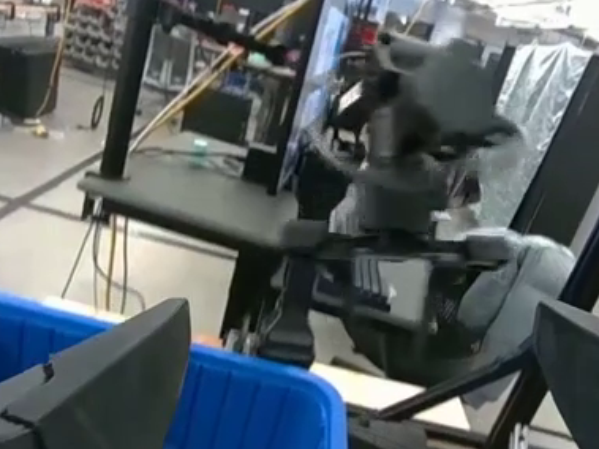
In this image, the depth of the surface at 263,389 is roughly 55.9 centimeters.
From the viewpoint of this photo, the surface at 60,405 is 6.3 centimeters away.
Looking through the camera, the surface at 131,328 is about 8.9 centimeters away.
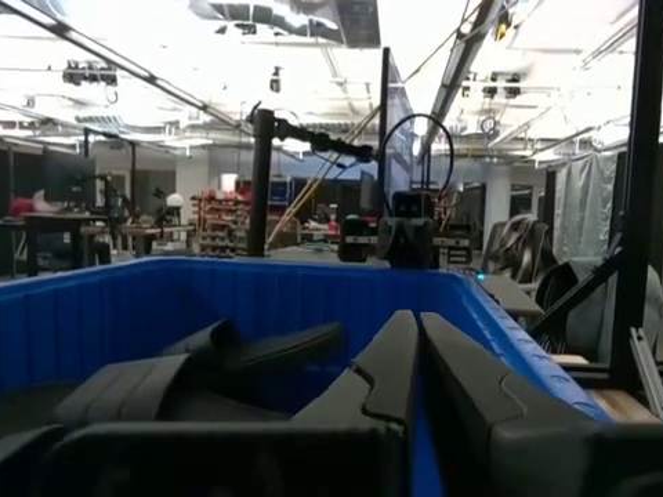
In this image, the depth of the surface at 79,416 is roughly 35.2 centimeters.
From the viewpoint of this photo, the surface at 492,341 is 32.4 centimeters away.
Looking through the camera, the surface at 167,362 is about 43.2 centimeters away.
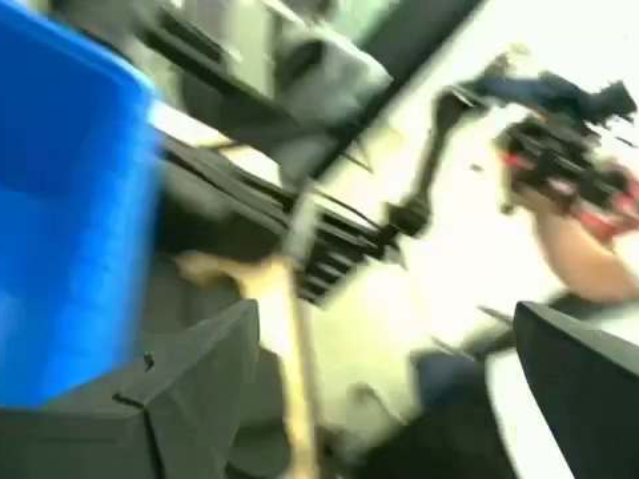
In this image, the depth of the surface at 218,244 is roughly 61.8 centimeters.
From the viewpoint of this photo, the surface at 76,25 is 58.1 centimeters away.
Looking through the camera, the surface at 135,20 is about 60.1 centimeters away.
